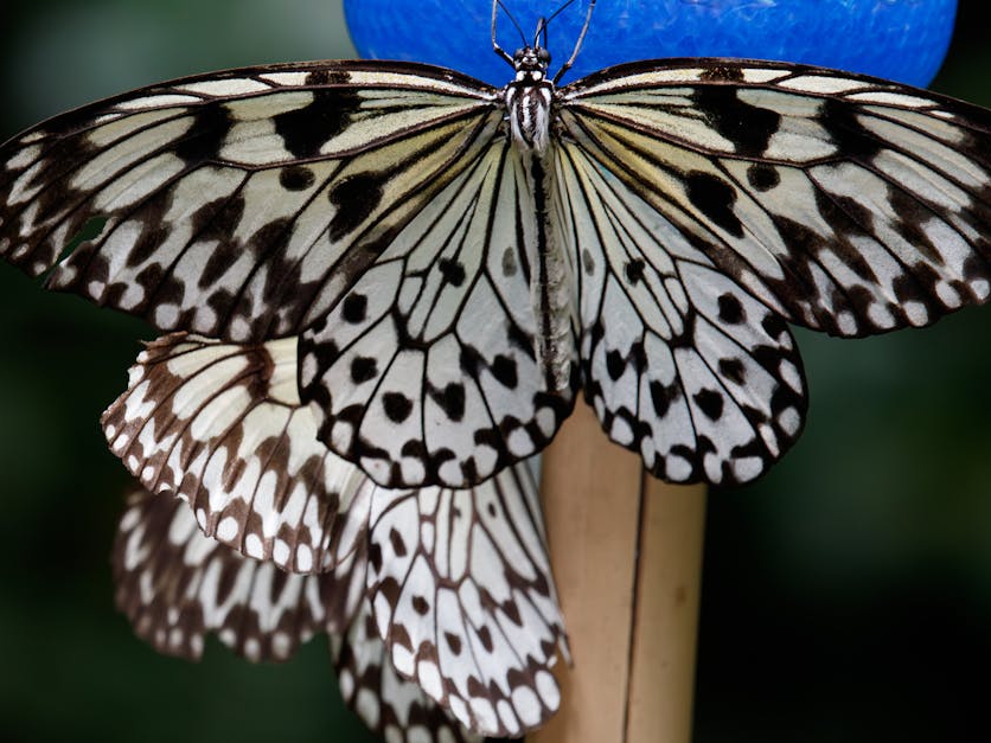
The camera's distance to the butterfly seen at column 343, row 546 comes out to 23 cm.
